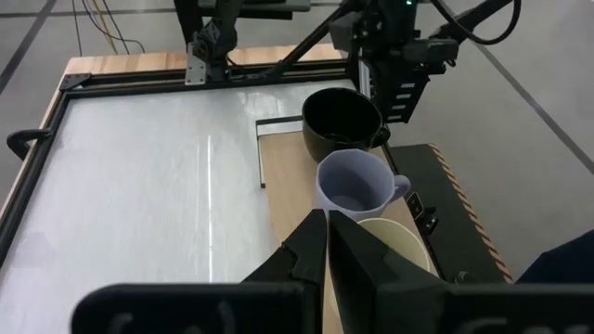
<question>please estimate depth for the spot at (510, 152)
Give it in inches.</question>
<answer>66.7 inches</answer>
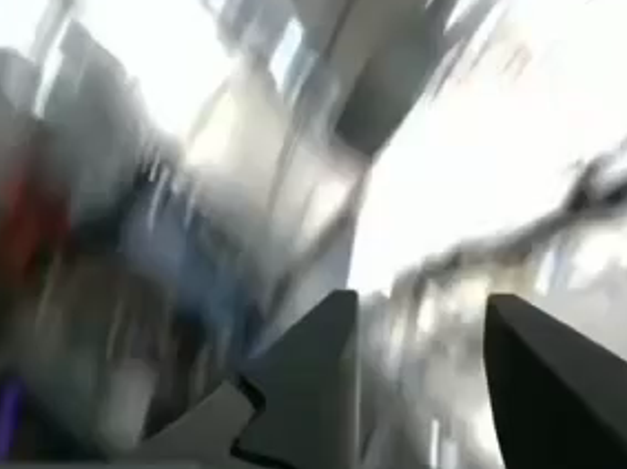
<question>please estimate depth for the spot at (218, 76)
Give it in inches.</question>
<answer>66.5 inches</answer>
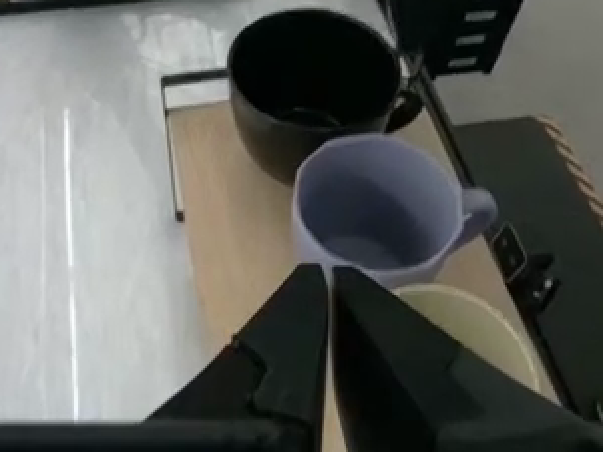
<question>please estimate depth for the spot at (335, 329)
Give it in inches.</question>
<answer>3.7 inches</answer>
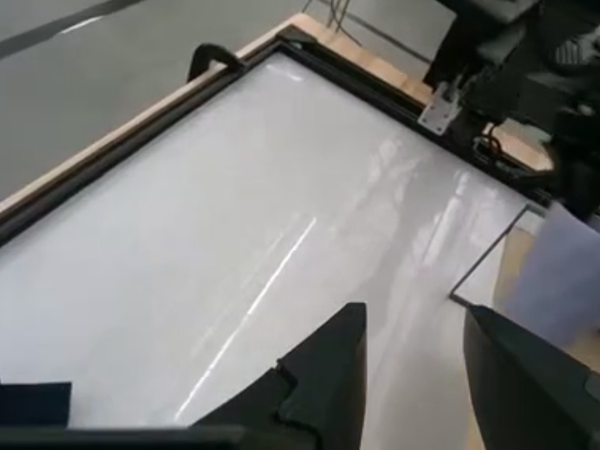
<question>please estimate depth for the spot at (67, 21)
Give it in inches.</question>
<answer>87.0 inches</answer>
